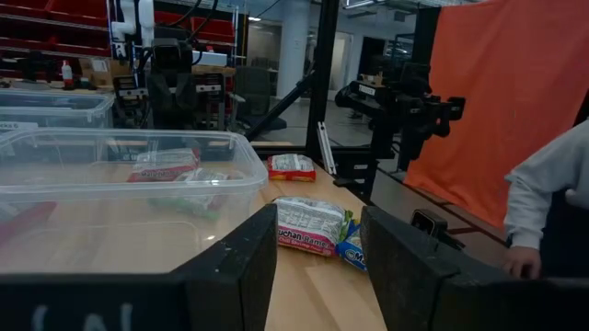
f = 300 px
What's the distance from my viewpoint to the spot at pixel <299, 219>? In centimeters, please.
43.1 cm.
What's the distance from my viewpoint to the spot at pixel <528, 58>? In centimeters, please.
203.8 cm.
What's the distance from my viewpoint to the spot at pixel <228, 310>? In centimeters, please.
5.2 cm.
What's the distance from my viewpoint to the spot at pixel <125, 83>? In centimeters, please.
51.7 cm.
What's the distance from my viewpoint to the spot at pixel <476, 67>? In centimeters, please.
238.5 cm.
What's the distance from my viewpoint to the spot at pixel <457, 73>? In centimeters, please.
244.5 cm.
